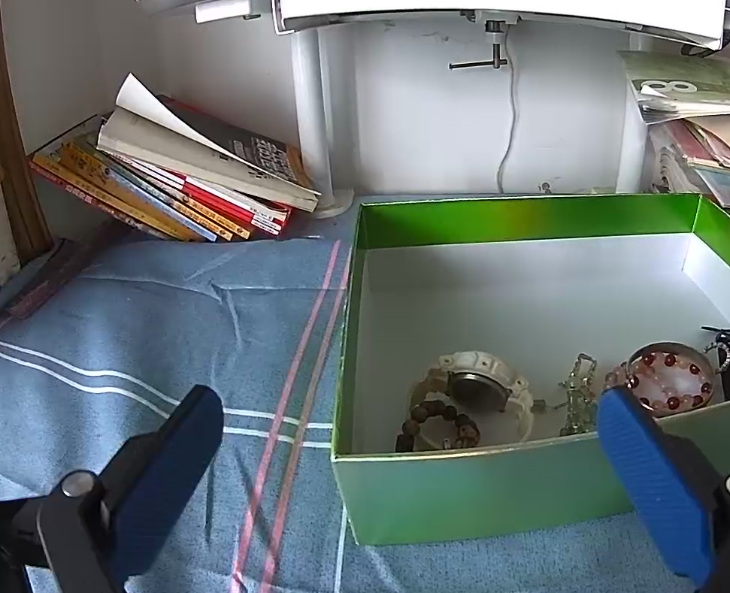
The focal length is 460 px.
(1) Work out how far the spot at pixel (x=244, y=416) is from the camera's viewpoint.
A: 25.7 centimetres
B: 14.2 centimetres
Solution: A
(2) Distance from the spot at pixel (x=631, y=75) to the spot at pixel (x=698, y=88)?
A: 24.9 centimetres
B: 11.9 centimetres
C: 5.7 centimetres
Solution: C
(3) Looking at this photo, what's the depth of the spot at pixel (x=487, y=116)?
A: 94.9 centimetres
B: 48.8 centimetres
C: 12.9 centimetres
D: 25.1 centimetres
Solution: B
